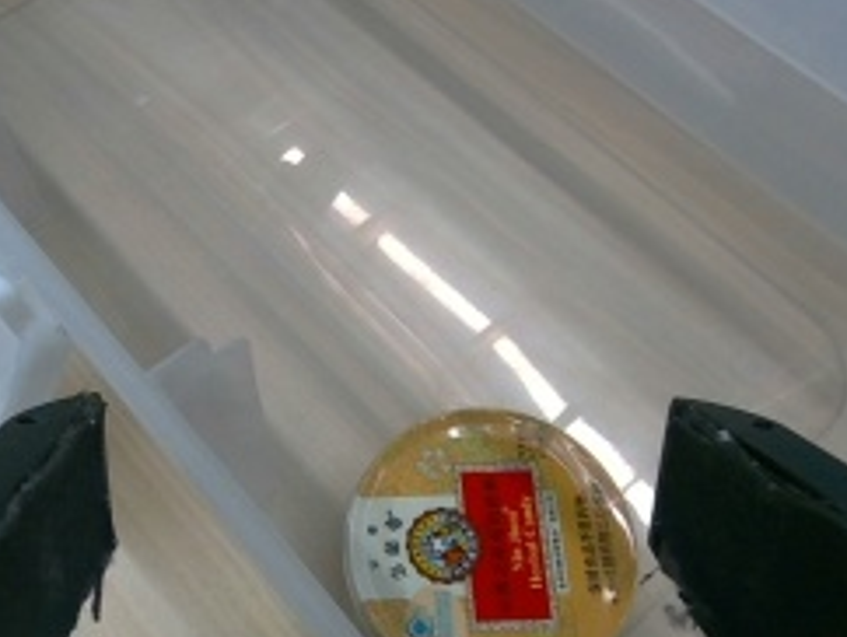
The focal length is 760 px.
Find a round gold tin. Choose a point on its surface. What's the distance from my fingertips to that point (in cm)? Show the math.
Where the fingertips would meet: pixel (373, 439), depth ≈ 11.2 cm
Round gold tin: pixel (491, 547), depth ≈ 17.9 cm
Ahead = object depth − fingertip depth = 17.9 − 11.2 = 6.7 cm
Right of the fingertips ≈ 3.3 cm
Down from the fingertips ≈ 3.0 cm
Total distance = √(ahead² + right² + down²) = √(6.7² + 3.3² + 3.0²) = 8.0 cm
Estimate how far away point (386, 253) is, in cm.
24.4
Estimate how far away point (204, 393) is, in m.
0.227
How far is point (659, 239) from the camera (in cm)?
24.5
